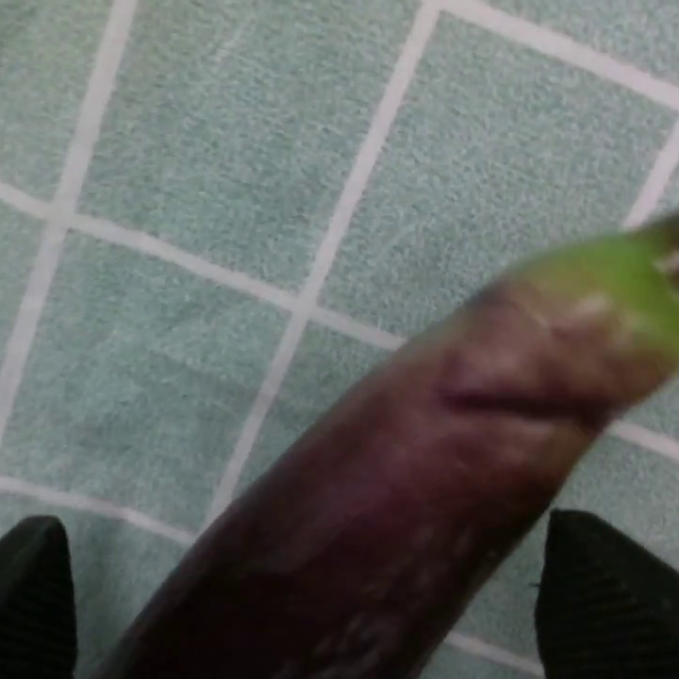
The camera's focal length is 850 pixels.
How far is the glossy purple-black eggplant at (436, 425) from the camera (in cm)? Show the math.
Actual size ≈ 2.9 cm
Endpoints: (373, 369), (540, 516)
Size in pixels = √((540 - 373)² + (516 - 369)²) = 222 px
Distance = focal length · actual size / size in pixels = 850 · 2.9 / 222 = 11.1 cm
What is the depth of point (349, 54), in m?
0.125
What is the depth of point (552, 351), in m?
0.108
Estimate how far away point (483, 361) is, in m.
0.109
